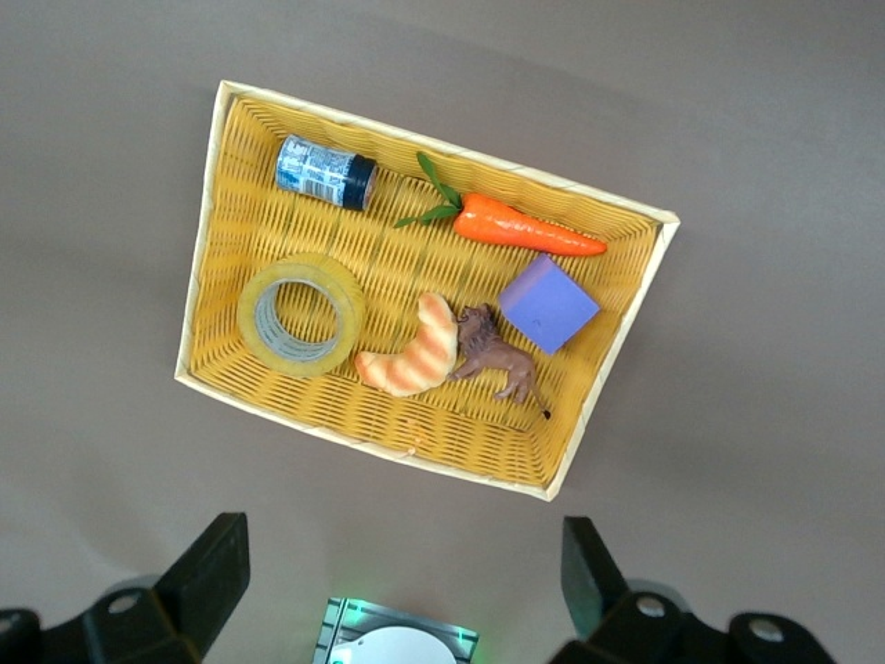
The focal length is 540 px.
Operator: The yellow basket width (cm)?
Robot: Approx. 38.6 cm.
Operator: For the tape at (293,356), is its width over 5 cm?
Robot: Yes.
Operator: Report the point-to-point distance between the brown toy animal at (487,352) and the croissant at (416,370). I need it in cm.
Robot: Approx. 7.1 cm.
